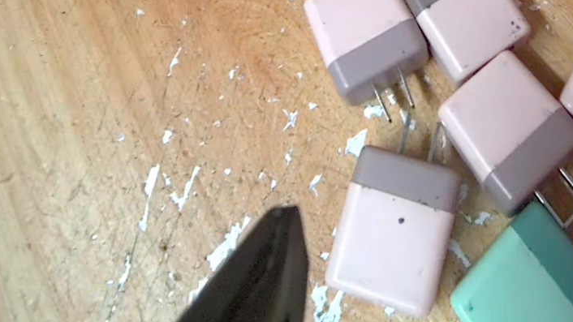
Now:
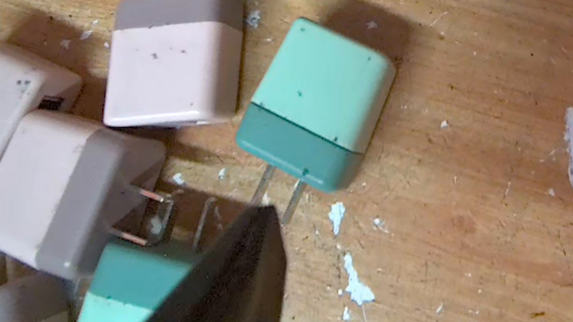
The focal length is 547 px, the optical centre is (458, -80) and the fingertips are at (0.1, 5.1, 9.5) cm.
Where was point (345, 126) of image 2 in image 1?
out of view
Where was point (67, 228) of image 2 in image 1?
[520, 168]
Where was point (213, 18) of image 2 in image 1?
out of view
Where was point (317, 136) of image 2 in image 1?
out of view
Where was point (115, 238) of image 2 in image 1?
[537, 197]
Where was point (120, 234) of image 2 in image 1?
[538, 199]
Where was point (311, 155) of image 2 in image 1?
out of view
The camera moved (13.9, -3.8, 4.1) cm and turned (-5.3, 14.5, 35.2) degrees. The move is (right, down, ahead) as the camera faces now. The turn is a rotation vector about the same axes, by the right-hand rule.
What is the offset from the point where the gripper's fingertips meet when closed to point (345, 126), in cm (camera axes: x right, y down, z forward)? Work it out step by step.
Same point in image 1: out of view, so can't triangulate
Depth ~ 18.7 cm
Right of the camera ~ -3.9 cm
Down from the camera ~ 6.6 cm
From the fingertips = (right, down, depth) - fingertips = (-3.9, 6.6, 18.7) - (0.1, 5.1, 9.5) = (-4.0, 1.5, 9.2) cm
Between the fingers? no
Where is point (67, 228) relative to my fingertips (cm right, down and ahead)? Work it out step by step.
Same point in image 1: (520, 168)
Lens distortion: small
With the camera's turn undone = (520, 168) rotated by (5.3, -14.5, -35.2) degrees = (499, 71)
Disparity in x = 499 - 67 = 432 px
Pixels from centre = 499 - 458 = 41 px
Depth = (focal length * move right - pixels from centre * move ahead) / disparity = (547 * 13.9 - 41 * 4.1) / 432 = (7603.3 - 168.1) / 432 = 7435.2 / 432 = 17.2 cm
Right of the camera ~ -12.3 cm
Down from the camera ~ 9.1 cm
From the fingertips = (right, down, depth) - fingertips = (-12.3, 9.1, 17.2) - (0.1, 5.1, 9.5) = (-12.4, 4.0, 7.7) cm
Between the fingers? no
